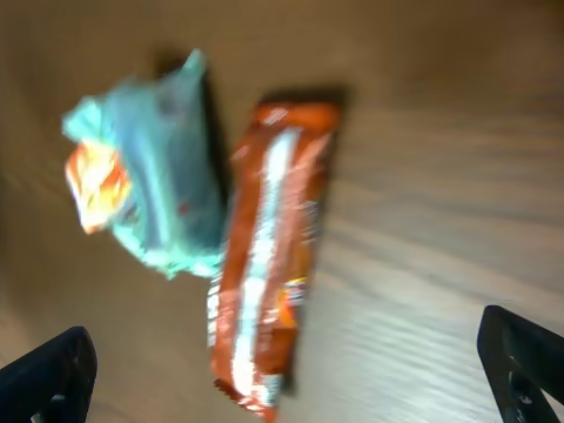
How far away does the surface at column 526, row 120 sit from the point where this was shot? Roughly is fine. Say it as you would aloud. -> fourteen centimetres
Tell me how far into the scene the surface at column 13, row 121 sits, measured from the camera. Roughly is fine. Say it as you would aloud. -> thirty-five centimetres
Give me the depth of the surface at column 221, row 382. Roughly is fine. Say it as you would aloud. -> twenty-two centimetres
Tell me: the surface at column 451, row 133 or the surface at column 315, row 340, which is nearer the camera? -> the surface at column 451, row 133
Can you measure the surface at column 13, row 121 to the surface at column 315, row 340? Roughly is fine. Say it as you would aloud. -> thirty-four centimetres
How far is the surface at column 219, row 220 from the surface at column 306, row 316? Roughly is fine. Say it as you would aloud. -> seven centimetres
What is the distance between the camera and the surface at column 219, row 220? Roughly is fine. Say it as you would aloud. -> twenty-two centimetres
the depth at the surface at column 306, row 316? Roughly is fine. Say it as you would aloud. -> twenty-one centimetres
